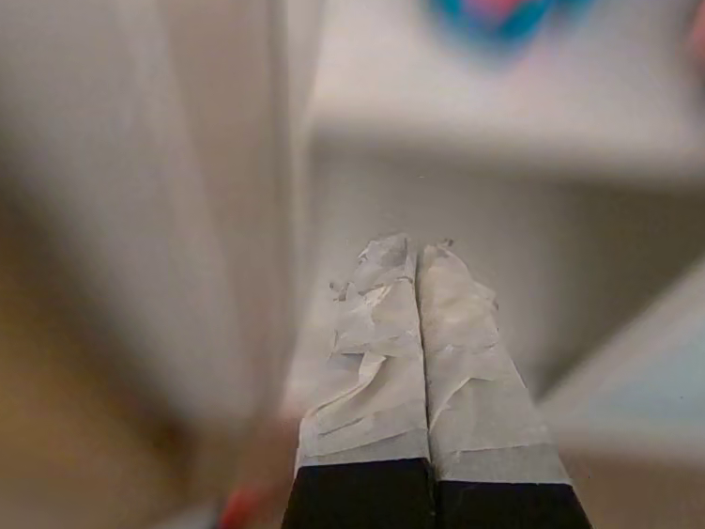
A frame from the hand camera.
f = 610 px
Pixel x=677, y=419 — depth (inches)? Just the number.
30.9

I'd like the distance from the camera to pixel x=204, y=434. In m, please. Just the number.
0.864

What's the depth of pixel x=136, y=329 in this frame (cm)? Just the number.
56.5

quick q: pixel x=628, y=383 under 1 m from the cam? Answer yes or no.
yes

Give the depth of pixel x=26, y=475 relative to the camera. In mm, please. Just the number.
660

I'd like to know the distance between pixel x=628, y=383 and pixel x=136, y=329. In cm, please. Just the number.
53.5

